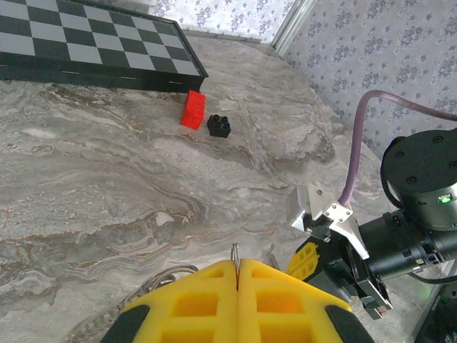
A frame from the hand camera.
### Hey, quick question: would the small red block near (x=194, y=106) be too wide for the gripper if the fingers open to 0.02m? Return a boolean.
True

### Does the small black cube near (x=218, y=124) come in narrower than 0.02m? Return a boolean.
False

